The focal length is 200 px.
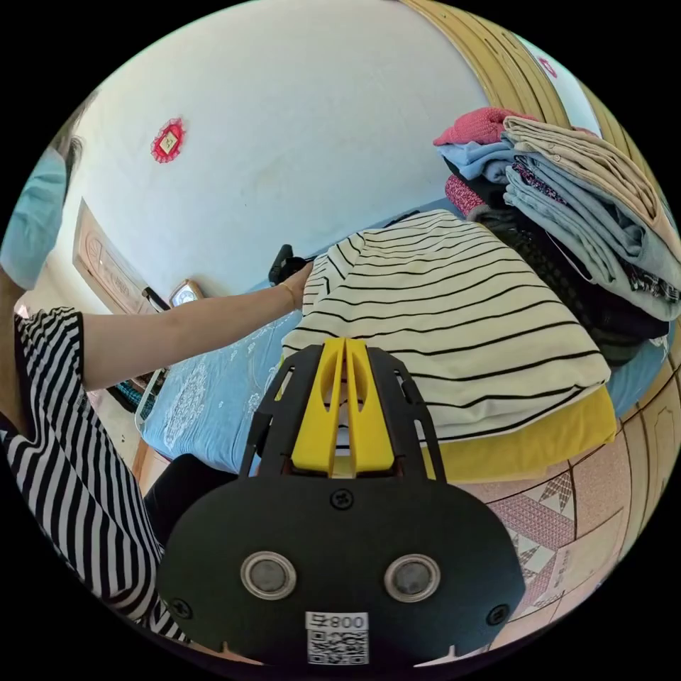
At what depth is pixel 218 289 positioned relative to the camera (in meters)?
1.149
